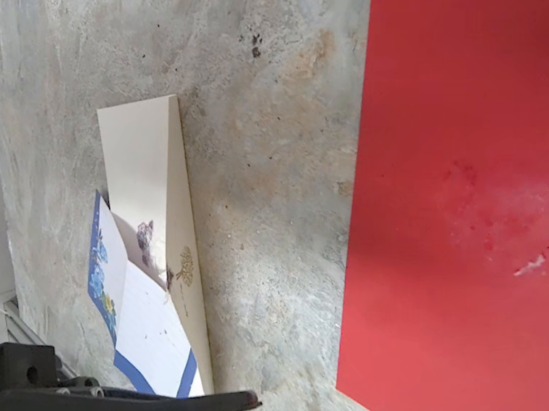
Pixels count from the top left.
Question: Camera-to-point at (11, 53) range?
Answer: around 52.8 centimeters

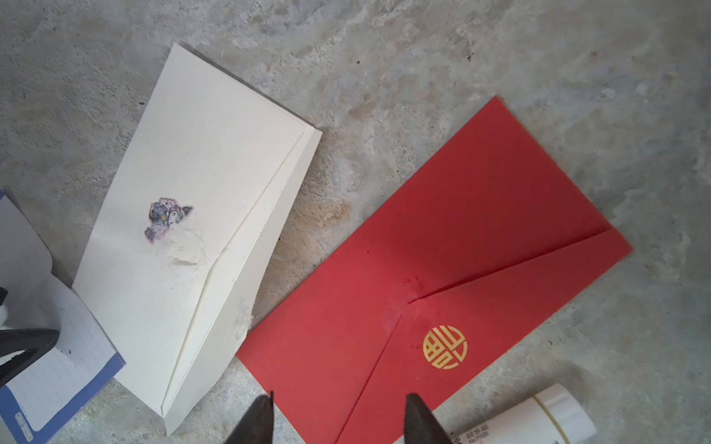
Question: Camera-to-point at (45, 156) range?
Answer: around 21.0 centimeters

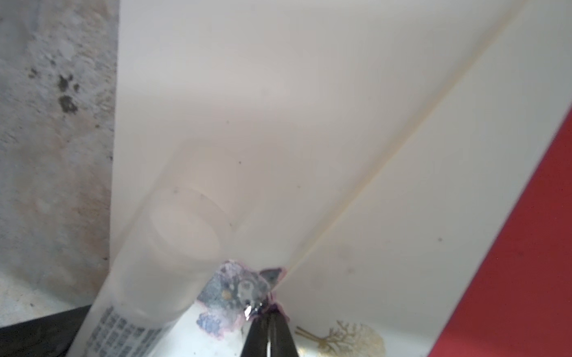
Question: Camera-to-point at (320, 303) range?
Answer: around 8.8 centimeters

